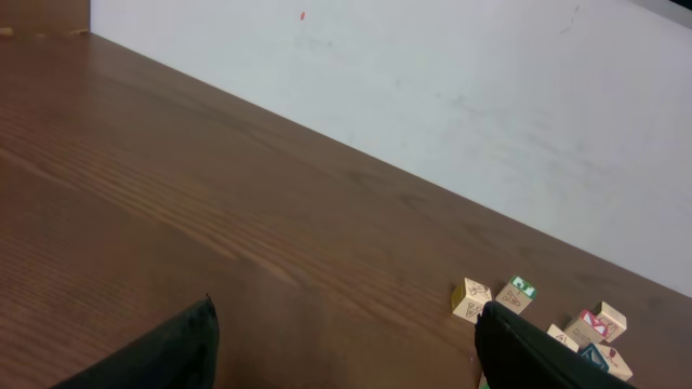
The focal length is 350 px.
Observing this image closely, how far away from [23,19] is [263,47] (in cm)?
34.1

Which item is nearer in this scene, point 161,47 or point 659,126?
point 659,126

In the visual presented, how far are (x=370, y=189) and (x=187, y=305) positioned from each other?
12.28 inches

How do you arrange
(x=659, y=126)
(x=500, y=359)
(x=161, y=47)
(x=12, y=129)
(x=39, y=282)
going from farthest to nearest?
(x=161, y=47)
(x=659, y=126)
(x=12, y=129)
(x=39, y=282)
(x=500, y=359)

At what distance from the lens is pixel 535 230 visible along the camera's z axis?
2.042ft

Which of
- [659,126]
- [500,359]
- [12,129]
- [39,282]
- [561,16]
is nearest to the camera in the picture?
[500,359]

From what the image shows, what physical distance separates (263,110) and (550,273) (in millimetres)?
526

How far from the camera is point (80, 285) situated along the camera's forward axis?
0.802 feet

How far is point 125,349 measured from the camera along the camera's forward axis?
0.216 feet

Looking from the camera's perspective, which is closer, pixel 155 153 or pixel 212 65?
pixel 155 153

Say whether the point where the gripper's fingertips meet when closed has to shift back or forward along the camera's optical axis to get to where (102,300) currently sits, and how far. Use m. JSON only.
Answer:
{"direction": "forward", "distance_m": 0.146}

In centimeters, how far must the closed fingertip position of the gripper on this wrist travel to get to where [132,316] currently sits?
21.4

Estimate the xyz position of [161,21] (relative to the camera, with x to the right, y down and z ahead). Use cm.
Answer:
(-31.4, -29.3, 58.5)

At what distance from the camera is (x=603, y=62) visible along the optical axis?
49.8 centimetres

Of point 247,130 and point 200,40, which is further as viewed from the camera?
point 200,40

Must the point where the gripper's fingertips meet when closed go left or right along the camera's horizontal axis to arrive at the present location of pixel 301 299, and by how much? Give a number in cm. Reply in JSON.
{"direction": "left", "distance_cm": 4.0}

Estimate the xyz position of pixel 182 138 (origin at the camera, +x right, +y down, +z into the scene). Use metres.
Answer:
(-0.211, -0.072, 0.445)

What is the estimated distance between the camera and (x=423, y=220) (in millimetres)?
501

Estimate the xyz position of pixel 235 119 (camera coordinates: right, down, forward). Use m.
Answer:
(-0.175, -0.117, 0.542)

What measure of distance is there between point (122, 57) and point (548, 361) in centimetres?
70.2

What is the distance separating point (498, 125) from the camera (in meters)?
0.561

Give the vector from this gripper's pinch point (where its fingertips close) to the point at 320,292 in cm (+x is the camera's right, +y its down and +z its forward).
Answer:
(-2.4, 5.5, 22.8)

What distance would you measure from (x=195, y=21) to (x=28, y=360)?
0.539 meters

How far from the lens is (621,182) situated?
566mm

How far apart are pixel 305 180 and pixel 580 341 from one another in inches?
14.76

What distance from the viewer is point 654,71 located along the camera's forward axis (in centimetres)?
49.3

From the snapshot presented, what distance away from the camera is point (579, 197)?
589mm
